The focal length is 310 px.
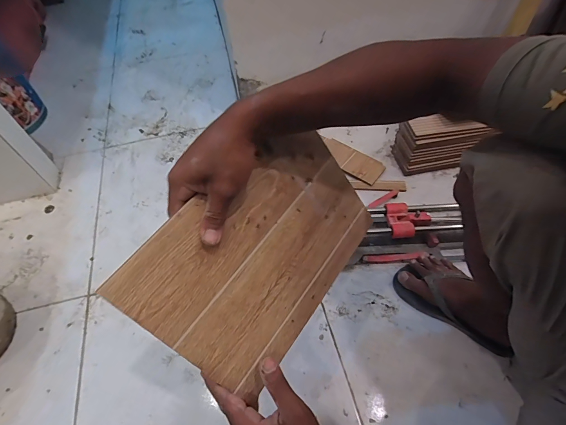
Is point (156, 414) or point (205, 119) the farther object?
point (205, 119)

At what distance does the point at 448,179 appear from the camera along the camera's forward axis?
86.1 centimetres

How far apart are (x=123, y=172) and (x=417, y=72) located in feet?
2.83

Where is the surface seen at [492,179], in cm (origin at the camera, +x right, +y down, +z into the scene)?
(21.0, -3.3, 31.5)

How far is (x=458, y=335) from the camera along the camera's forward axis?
61.8cm

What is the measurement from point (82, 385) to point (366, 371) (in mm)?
544

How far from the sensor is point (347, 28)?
0.87m

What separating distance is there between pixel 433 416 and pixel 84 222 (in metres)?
0.90

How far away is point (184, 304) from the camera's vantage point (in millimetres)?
334

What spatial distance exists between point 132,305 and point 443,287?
58.0cm

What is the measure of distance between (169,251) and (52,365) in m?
0.52

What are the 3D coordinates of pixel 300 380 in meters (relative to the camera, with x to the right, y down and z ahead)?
(0.032, 0.314, 0.588)

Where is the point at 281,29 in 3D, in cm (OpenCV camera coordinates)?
(-0.3, -50.5, 86.9)

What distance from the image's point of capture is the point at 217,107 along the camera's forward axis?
3.595 ft

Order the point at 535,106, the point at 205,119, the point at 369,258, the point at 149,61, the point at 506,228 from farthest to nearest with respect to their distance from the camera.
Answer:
the point at 149,61
the point at 205,119
the point at 369,258
the point at 506,228
the point at 535,106

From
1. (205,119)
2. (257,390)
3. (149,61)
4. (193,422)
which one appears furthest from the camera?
(149,61)

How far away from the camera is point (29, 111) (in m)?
1.01

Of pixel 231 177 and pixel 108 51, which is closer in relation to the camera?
pixel 231 177

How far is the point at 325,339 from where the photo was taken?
0.63 metres

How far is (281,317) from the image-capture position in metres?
0.41

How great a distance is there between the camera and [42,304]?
695 mm

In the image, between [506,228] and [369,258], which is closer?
[506,228]

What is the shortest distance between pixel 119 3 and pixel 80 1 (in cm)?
24.4
